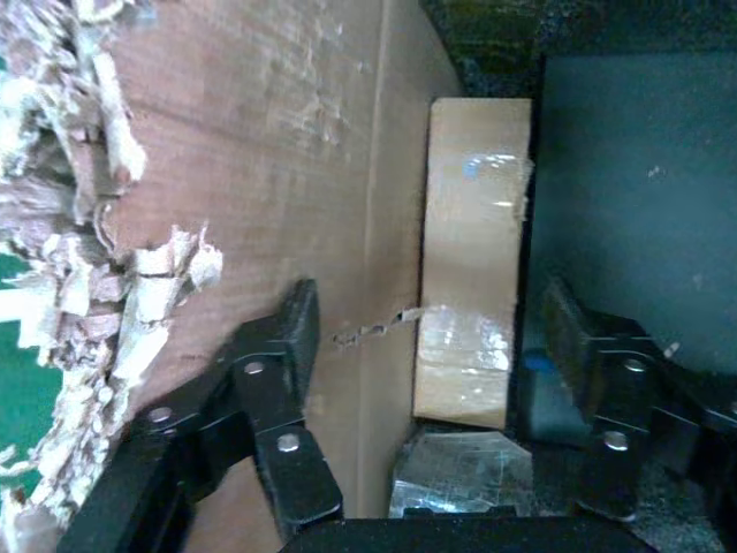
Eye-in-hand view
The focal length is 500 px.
Input: Camera distance of the point at x=593, y=135 (millimetres)?
Output: 258
Input: Given 100 mm, is the point at x=510, y=260 nearer the camera than that?
Output: No
Input: What's the as-the-crow-flies distance from the point at x=580, y=28 to the point at x=603, y=222 (millimetres)?
Output: 103
Input: Depth to the point at x=565, y=73, please. Report lengths in millimetres.
Output: 260
